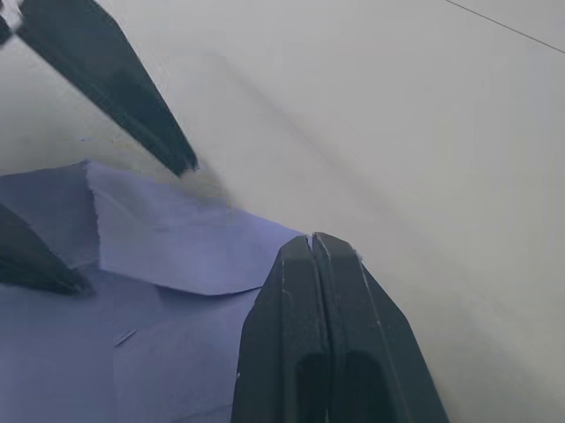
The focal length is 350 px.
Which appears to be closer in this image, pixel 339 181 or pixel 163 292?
pixel 163 292

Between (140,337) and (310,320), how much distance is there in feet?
0.171

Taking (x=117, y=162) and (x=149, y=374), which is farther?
(x=117, y=162)

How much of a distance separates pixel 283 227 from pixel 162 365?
5.5cm

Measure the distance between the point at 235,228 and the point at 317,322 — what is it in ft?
0.195

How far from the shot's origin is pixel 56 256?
9.9cm

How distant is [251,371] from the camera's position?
0.187ft

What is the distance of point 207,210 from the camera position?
119 millimetres

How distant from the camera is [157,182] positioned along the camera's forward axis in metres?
0.123

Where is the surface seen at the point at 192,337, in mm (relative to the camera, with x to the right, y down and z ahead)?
(-24, 33, 88)

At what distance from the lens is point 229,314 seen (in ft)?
0.301

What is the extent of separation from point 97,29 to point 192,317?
0.262ft

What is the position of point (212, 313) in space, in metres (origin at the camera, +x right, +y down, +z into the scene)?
(-0.019, 0.028, 0.092)

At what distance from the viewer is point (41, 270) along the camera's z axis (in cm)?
9.3

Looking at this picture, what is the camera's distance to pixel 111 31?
9.1cm

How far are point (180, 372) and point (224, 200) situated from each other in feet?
0.196

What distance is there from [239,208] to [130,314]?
0.163 ft

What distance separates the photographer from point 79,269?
0.322ft

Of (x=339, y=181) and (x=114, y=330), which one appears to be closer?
(x=114, y=330)

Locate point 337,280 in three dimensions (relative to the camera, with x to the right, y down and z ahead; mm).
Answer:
(10, 14, 67)

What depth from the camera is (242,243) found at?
0.360ft
